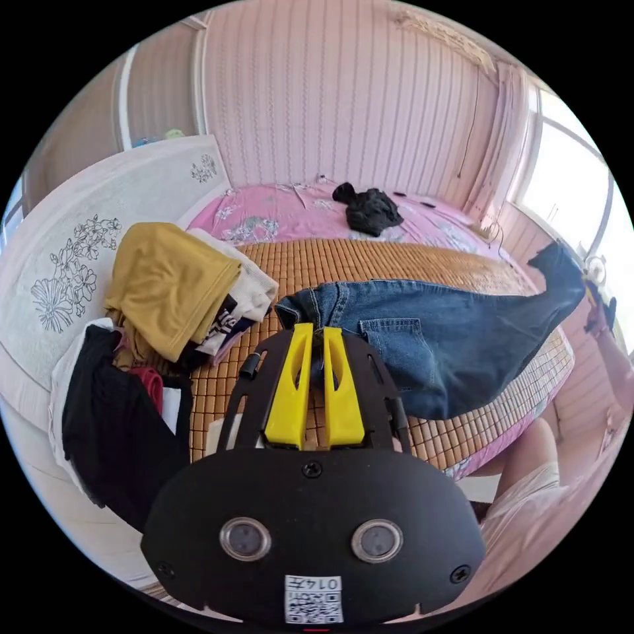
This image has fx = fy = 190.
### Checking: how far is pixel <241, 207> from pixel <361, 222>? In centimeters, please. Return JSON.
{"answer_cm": 80.6}

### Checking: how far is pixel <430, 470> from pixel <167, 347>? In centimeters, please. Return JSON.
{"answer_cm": 36.6}

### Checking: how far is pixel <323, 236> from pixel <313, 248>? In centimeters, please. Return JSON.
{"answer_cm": 12.8}

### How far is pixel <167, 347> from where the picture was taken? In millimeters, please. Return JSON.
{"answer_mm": 255}

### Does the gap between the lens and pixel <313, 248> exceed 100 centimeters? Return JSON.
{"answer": false}

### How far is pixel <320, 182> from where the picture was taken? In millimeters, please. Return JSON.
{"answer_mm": 1429}

